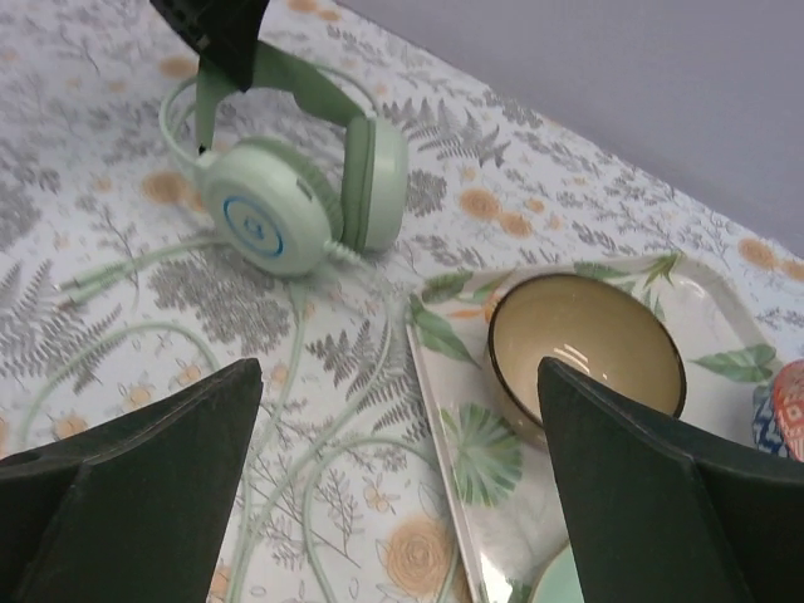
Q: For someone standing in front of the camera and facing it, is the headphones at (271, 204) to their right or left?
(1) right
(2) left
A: 1
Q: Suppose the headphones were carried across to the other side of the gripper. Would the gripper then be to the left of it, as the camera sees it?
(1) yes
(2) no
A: 1
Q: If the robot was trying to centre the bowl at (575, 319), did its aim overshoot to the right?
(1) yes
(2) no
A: 2
